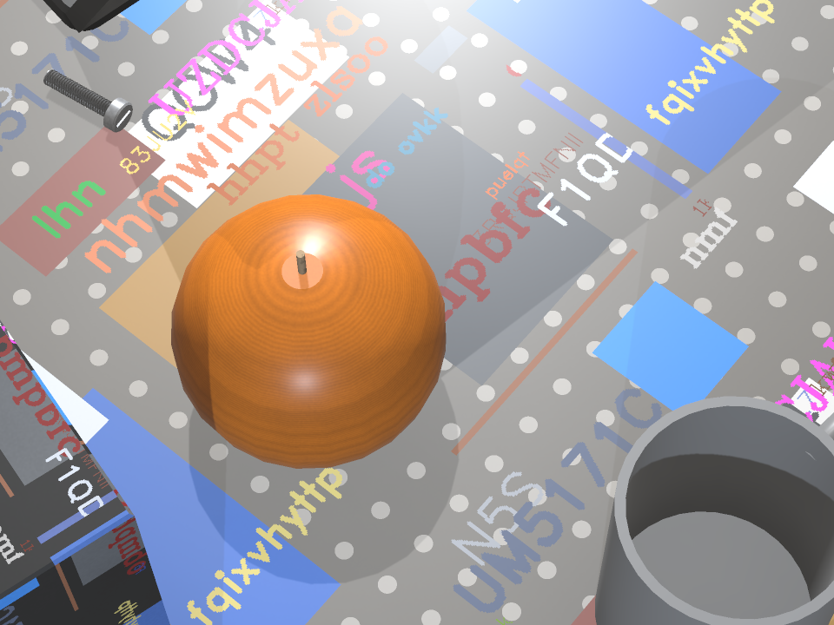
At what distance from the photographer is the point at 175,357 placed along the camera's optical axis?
654 millimetres

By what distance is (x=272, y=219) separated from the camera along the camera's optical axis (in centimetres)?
64.5

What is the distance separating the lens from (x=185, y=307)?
64.5 cm

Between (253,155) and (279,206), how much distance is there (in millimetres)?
93

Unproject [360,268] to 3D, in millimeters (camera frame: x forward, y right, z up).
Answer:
(634, -16, 13)

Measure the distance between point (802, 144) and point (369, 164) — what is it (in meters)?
0.15

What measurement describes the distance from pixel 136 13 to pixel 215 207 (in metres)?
0.09

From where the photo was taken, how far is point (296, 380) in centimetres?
62.7

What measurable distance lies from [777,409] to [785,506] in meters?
0.05

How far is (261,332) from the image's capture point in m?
0.63

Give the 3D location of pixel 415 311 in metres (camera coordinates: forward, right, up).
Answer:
(0.640, 0.000, 0.000)

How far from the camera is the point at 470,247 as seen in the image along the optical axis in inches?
28.44

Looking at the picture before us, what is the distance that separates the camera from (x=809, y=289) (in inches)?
28.12

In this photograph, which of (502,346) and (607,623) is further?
(502,346)

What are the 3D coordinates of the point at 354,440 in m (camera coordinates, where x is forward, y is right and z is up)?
(0.643, -0.018, -0.038)

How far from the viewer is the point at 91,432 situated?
693 mm

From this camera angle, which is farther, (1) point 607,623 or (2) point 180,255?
(2) point 180,255

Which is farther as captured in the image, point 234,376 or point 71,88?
point 71,88

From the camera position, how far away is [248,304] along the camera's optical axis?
629mm

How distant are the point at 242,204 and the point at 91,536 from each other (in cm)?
28.3

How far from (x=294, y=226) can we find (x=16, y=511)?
7.72 inches
